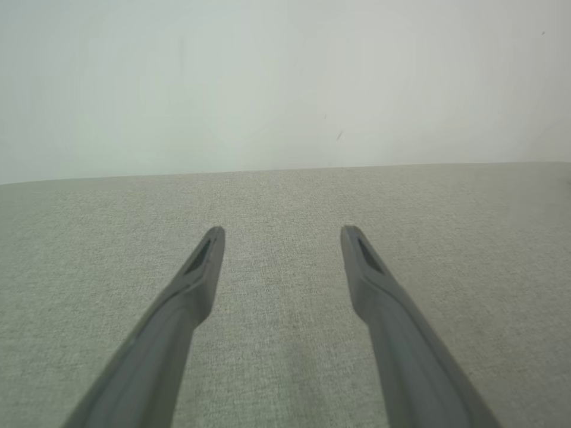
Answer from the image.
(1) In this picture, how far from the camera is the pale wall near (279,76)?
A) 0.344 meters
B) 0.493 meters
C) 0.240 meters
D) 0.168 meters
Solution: B)
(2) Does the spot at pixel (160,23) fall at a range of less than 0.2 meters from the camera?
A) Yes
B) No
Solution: B)
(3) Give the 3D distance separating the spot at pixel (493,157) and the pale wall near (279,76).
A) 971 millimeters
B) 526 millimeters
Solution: B)
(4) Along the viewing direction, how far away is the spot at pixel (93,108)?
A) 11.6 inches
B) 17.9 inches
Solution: B)
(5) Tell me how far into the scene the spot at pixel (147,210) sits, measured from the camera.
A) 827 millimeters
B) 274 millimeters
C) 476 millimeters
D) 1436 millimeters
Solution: B)
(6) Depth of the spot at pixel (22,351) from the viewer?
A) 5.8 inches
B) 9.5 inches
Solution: A)
